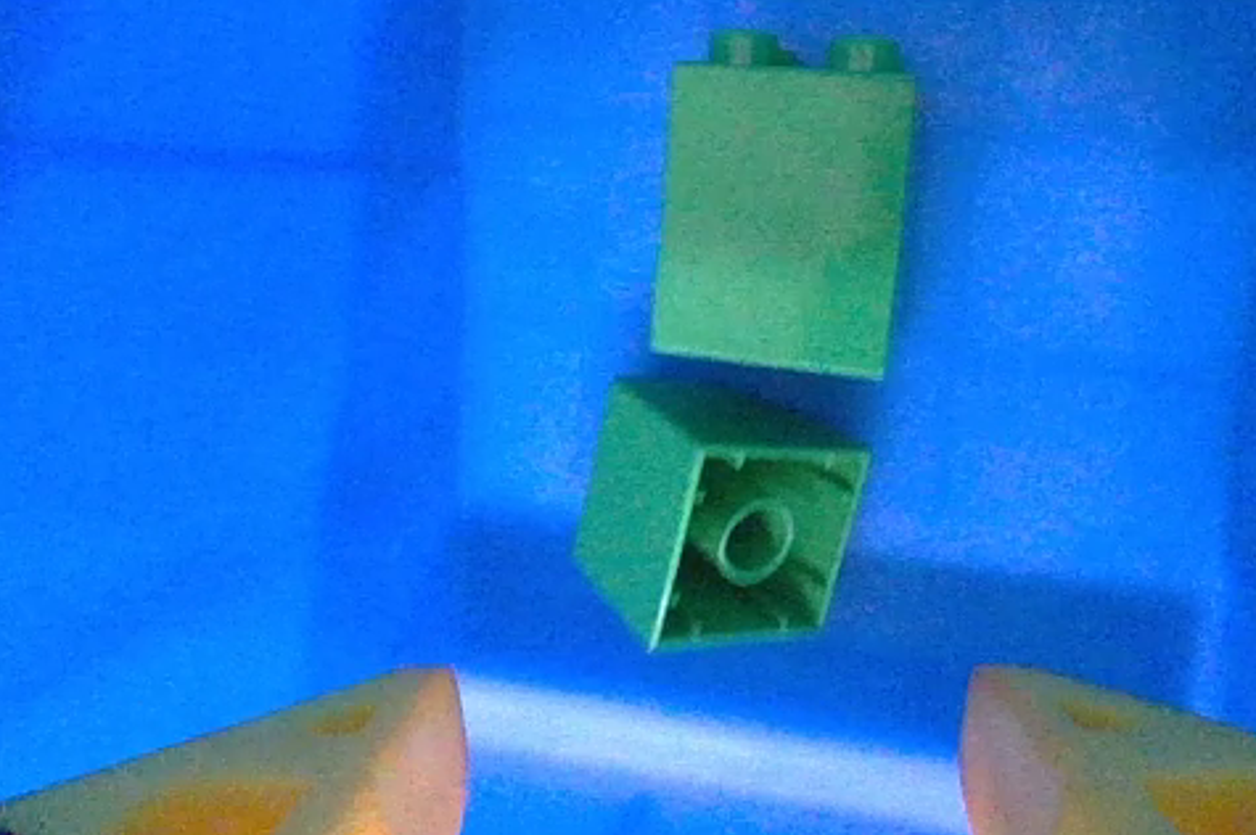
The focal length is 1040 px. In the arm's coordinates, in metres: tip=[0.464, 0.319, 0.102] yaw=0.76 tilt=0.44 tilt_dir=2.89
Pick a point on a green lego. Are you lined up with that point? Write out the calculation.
Green lego: at (720, 511)
Where the gripper would land: (817, 518)
Error right in the image ~ -0.013 m
Error up in the image ~ 0.003 m
Image right, in the arm's axes = (cos(yaw), sin(yaw)) = (cos(0.76), sin(0.76)) = (0.725, 0.689)
Image up, in the arm's axes = (-sin(yaw), cos(yaw)) = (-0.689, 0.725)
Move = error right * image right + error up * image up = -0.013 * (0.725, 0.689) + 0.003 * (-0.689, 0.725) = (-0.011, -0.007) m
New position = tip + move = (0.464, 0.319) + (-0.011, -0.007) = (0.453, 0.312) m
Length of the move = sqrt((-0.011)**2 + (-0.007)**2) = 0.013 m
Lined up (within 0.02 m)? 0.013 < 0.02, so yes
